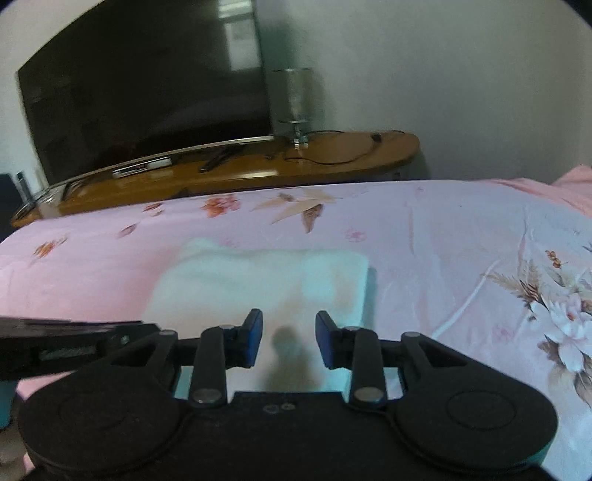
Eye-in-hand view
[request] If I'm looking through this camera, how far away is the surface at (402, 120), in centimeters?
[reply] Approx. 93.9 cm
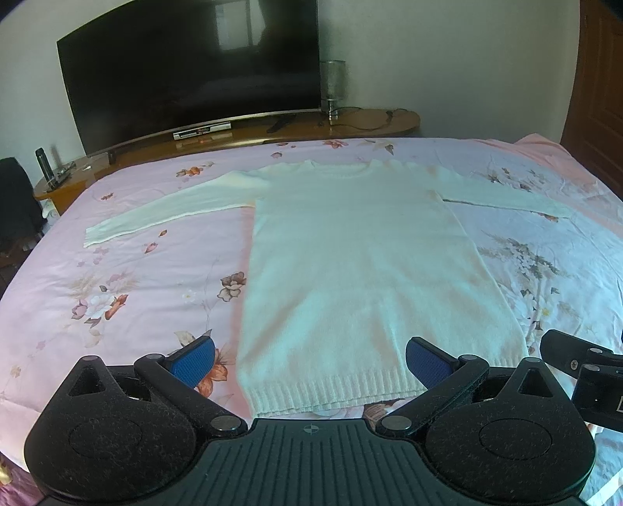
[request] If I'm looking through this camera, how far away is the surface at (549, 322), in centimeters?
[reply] Approx. 32.1 cm
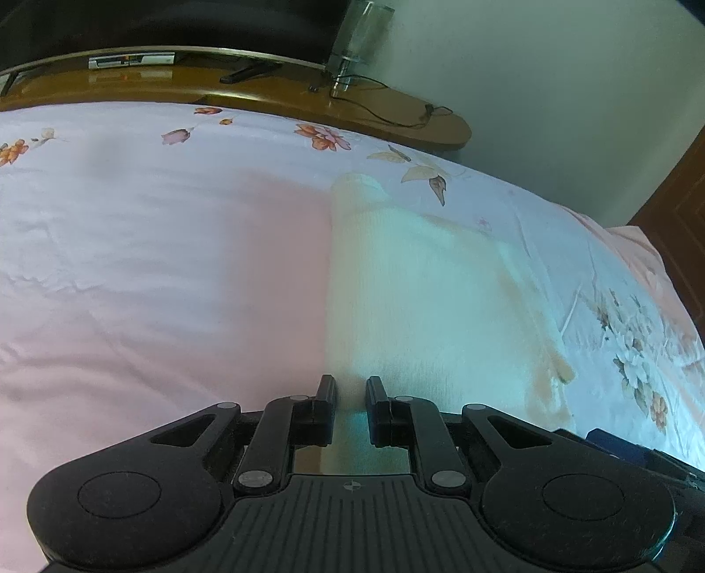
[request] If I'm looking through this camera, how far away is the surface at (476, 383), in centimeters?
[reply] Approx. 17.7 cm
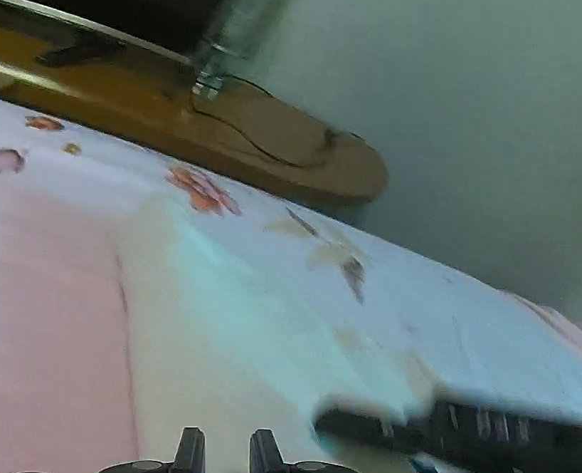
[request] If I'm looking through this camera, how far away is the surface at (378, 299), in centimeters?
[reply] Approx. 48.0 cm
